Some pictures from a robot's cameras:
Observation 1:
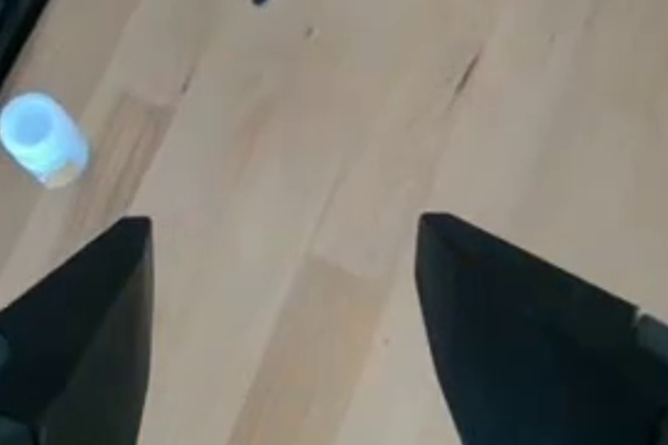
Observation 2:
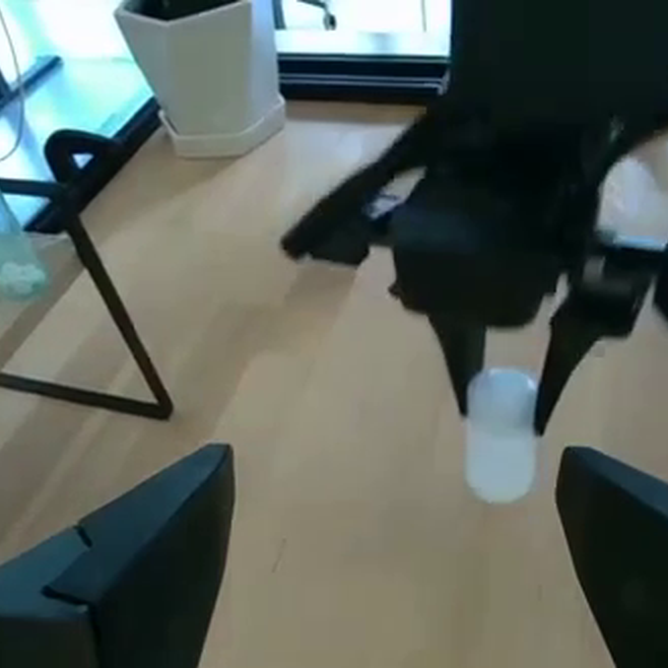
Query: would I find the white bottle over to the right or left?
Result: right
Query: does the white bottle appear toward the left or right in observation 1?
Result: left
